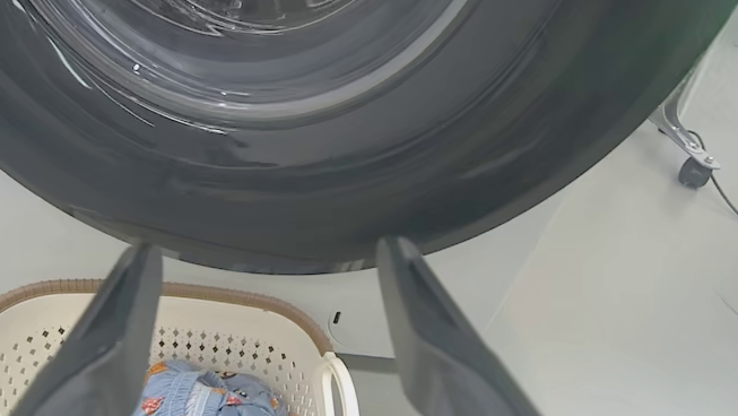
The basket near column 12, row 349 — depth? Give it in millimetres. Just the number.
408
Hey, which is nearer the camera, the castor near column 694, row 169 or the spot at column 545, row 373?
spot at column 545, row 373
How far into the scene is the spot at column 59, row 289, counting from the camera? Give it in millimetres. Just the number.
417
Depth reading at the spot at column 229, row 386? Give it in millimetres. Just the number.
483
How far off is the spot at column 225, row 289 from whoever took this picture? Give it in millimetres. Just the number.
467
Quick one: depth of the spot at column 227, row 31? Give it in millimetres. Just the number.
392
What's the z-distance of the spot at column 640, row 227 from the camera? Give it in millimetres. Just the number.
996
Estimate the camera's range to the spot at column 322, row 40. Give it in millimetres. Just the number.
396
